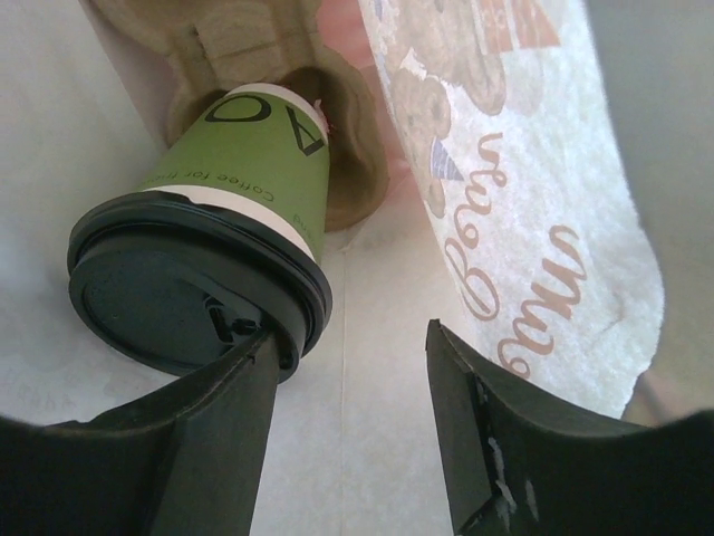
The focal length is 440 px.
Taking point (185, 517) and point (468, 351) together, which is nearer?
point (185, 517)

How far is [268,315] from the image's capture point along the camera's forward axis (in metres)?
0.136

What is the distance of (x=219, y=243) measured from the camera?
0.439ft

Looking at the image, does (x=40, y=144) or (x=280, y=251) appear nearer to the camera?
(x=280, y=251)

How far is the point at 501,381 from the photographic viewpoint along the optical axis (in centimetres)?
9.1

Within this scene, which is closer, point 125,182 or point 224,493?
point 224,493

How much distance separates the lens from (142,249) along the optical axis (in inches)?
5.03

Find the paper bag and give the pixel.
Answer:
(524, 223)

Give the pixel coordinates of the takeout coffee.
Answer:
(251, 168)

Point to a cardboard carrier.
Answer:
(224, 46)

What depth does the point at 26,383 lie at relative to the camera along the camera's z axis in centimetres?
16.0

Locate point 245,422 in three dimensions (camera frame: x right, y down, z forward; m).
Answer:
(-0.026, 0.035, 0.103)

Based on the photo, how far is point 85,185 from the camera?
18.4 centimetres

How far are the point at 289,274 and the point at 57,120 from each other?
122 mm

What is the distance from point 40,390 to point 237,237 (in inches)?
4.12

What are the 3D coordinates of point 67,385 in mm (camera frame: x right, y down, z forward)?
(-115, 45, 173)

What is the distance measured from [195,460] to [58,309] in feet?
0.447

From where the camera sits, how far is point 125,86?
204 millimetres

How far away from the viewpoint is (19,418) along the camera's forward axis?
0.157 meters

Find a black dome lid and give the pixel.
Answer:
(191, 295)
